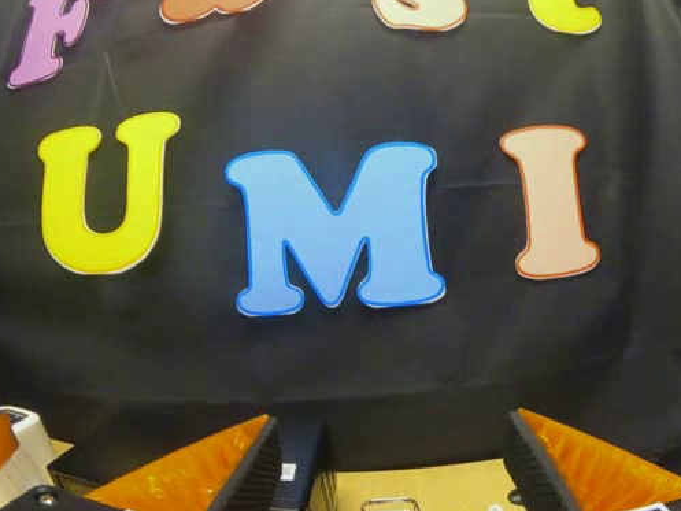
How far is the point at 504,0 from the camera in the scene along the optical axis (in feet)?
2.31

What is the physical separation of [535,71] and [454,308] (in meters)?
0.53

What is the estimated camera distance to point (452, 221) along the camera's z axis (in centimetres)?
71.0

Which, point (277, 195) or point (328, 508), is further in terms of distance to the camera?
point (277, 195)

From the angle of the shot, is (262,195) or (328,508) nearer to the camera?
(328,508)

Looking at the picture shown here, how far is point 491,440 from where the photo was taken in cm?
69.7

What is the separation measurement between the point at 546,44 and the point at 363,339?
0.73 m

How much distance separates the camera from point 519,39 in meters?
0.70

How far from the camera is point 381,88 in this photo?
0.71m

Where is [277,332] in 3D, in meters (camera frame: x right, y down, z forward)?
(-0.107, 0.146, 0.720)

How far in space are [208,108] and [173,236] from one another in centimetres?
26.0

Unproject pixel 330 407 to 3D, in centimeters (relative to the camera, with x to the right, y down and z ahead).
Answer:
(-2.1, 29.7, 71.4)

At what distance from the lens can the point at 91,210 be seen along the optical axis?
716 mm

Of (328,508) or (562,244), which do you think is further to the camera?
(562,244)

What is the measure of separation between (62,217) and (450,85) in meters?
0.77

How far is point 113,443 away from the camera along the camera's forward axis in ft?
1.64

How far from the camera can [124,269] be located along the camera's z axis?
0.72 meters

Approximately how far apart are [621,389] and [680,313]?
200 millimetres

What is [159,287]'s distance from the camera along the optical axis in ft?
2.37

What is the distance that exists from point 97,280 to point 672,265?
1.06 m

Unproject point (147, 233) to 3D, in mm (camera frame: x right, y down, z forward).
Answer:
(-339, -40, 713)
